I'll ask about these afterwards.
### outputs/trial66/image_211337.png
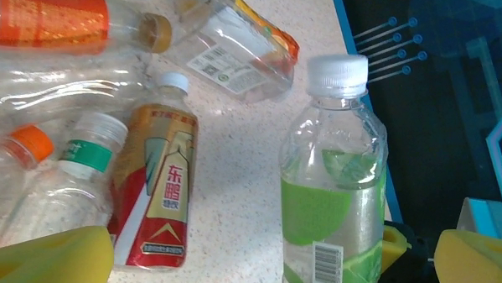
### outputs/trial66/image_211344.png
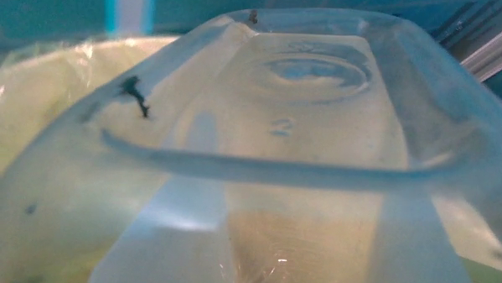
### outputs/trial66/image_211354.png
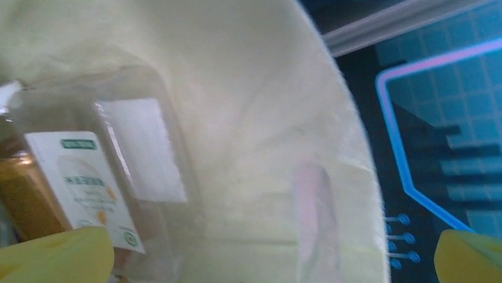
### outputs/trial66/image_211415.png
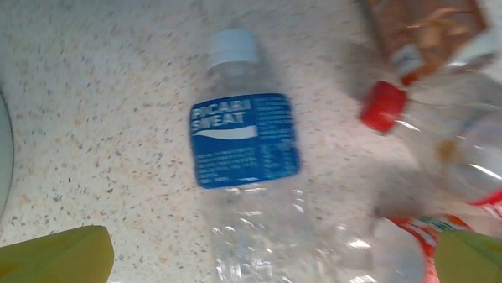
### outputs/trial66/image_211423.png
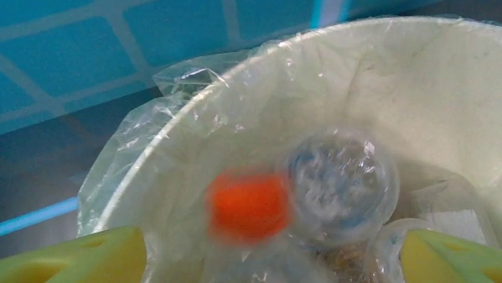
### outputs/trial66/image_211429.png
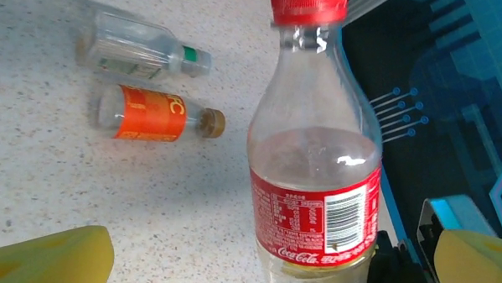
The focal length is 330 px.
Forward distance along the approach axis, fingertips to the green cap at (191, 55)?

about 356 millimeters

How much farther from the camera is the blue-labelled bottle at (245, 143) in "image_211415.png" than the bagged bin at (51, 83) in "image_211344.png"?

45 millimeters

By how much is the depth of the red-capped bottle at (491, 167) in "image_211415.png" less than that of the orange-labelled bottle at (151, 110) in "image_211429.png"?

173 millimeters

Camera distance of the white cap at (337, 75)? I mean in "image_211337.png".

about 166 millimeters

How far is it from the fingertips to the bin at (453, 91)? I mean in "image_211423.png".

about 146 millimeters

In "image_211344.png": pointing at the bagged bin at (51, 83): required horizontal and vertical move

left by 83 millimeters and up by 32 millimeters

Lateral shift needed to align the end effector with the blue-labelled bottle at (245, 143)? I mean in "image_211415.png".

left by 14 millimeters

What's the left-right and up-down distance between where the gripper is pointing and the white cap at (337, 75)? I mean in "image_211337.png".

right by 32 millimeters and up by 19 millimeters

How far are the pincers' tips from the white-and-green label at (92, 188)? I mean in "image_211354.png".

about 163 millimeters

